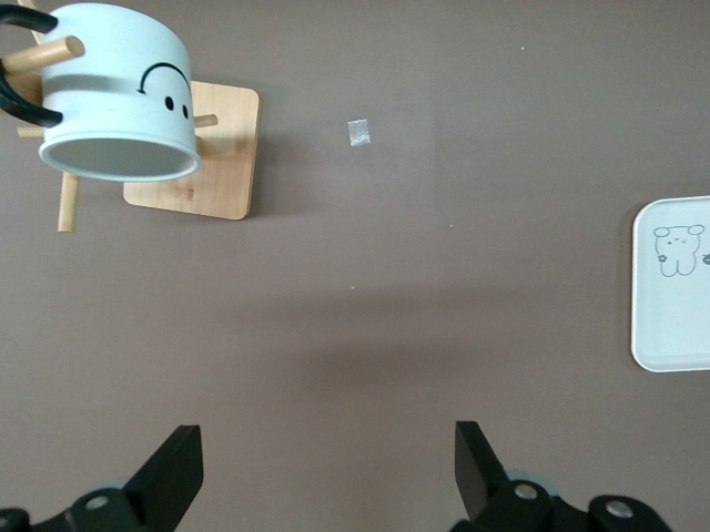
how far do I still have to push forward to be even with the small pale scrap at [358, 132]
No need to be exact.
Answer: 38 centimeters
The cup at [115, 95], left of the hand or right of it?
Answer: left
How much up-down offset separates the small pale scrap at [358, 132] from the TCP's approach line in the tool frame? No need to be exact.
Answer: 20 centimeters up
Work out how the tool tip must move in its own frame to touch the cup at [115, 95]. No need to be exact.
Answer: 13 centimeters left, 16 centimeters up, 10 centimeters forward
